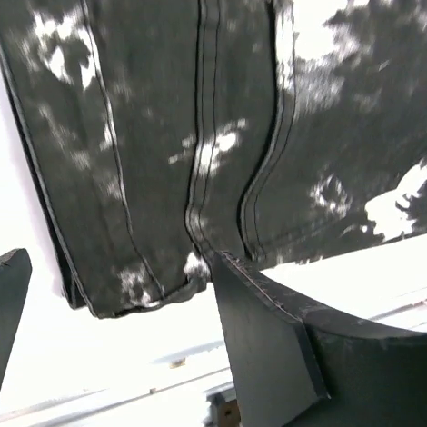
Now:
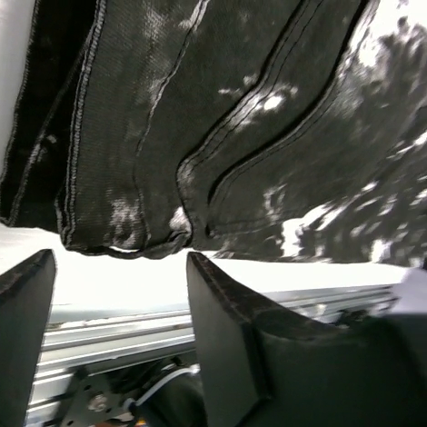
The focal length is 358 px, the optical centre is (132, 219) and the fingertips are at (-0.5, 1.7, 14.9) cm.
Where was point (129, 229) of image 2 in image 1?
[140, 290]
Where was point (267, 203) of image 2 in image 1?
[320, 201]
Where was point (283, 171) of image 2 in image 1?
[311, 169]
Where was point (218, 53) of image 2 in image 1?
[146, 143]
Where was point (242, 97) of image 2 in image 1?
[194, 154]
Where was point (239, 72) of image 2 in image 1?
[174, 143]
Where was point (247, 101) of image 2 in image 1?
[200, 154]
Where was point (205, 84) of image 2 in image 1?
[154, 164]
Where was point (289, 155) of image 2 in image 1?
[298, 160]
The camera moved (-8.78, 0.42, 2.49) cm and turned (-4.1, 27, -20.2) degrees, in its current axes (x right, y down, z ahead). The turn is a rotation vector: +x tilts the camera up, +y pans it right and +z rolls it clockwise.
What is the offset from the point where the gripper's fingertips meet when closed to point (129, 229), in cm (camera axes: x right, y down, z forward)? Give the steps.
In image 1: (140, 290)
Lens distortion: small
With the camera's turn undone = (140, 290) rotated by (4.1, -27, 20.2) degrees = (-60, 237)
Shift in x = -60 - 129 = -189 px
Pixels from centre = -60 - 132 = -192 px
Depth = (focal length · move right - pixels from centre · move ahead) / shift = (358 · (-8.78) - (-192) · 2.49) / (-189) = (-3143.24 - (-478.08)) / (-189) = -2665.16 / (-189) = 14.1 cm
Right of the camera = (x - centre x) · depth / focal length = (129 - 132) · 14.1 / 358 = -0.1 cm
Down from the camera = (y - centre y) · depth / focal length = (229 - 219) · 14.1 / 358 = 0.4 cm
Offset = (right, down, depth) - fingertips = (-0.1, 0.4, 14.1) - (-0.5, 1.7, 14.9) = (0.4, -1.3, -0.8) cm
If I closed now, would that point be between the fingertips? maybe
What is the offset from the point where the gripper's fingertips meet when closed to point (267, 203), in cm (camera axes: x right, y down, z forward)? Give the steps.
In image 1: (320, 201)
Lens distortion: small
With the camera's turn undone = (320, 201) rotated by (4.1, -27, 20.2) degrees = (139, 210)
Shift in x = 139 - 267 = -128 px
Pixels from centre = 139 - 132 = 7 px
Depth = (focal length · move right - pixels from centre · move ahead) / shift = (358 · (-8.78) - 7 · 2.49) / (-128) = (-3143.24 - 17.43) / (-128) = -3160.67 / (-128) = 24.7 cm
Right of the camera = (x - centre x) · depth / focal length = (267 - 132) · 24.7 / 358 = 9.3 cm
Down from the camera = (y - centre y) · depth / focal length = (203 - 219) · 24.7 / 358 = -1.1 cm
Offset = (right, down, depth) - fingertips = (9.3, -1.1, 24.7) - (-0.5, 1.7, 14.9) = (9.8, -2.8, 9.8) cm
If I closed now, would that point be between the fingertips? no
